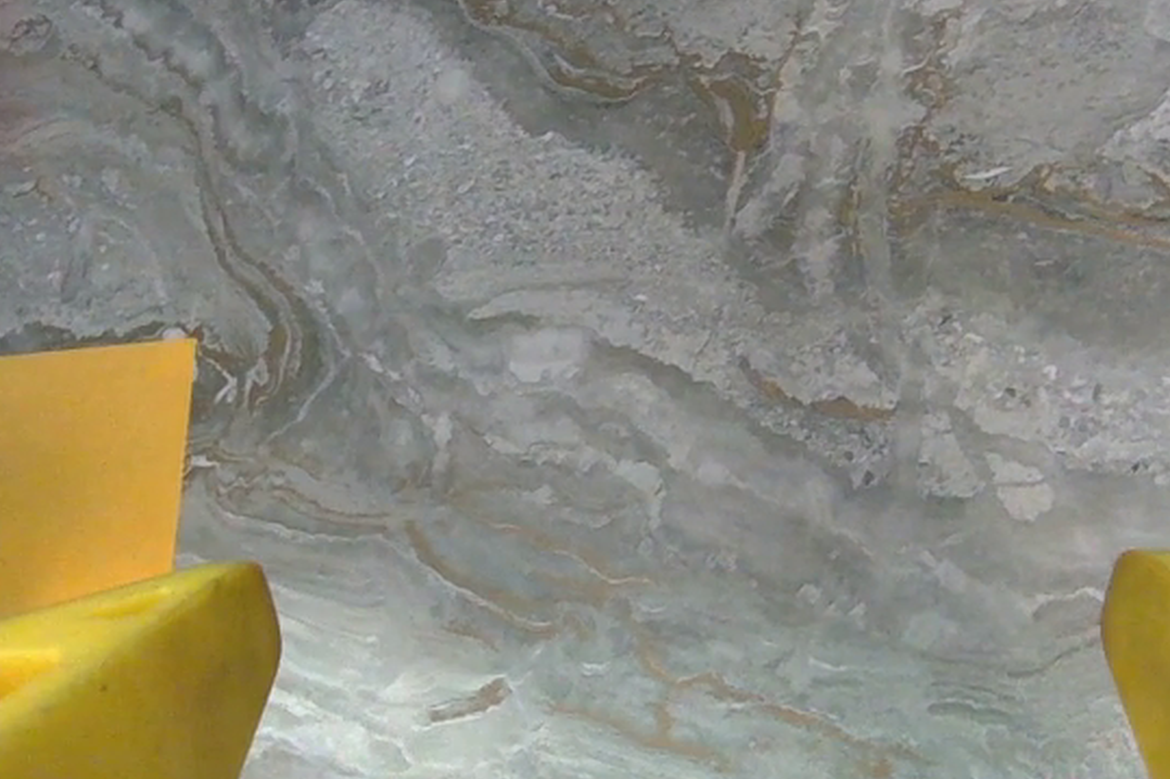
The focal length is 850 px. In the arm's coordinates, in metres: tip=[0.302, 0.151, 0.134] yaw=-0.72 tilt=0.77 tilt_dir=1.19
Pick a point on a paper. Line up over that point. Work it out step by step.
Paper: at (83, 463)
Spot straight below the gripper: (842, 554)
Offset right in the image ≈ -0.242 m
Offset up in the image ≈ 0.029 m
Image right, in the arm's axes = (cos(yaw), sin(yaw)) = (cos(-0.72), sin(-0.72)) = (0.752, -0.659)
Image up, in the arm's axes = (-sin(yaw), cos(yaw)) = (0.659, 0.752)
Move = offset right * image right + offset up * image up = -0.242 * (0.752, -0.659) + 0.029 * (0.659, 0.752) = (-0.163, 0.181) m
New position = tip + move = (0.302, 0.151) + (-0.163, 0.181) = (0.139, 0.332) m
Length of the move = sqrt((-0.163)^2 + 0.181^2) = 0.244 m
Lined up already (within 0.02 m)? 0.244 >= 0.02, so no
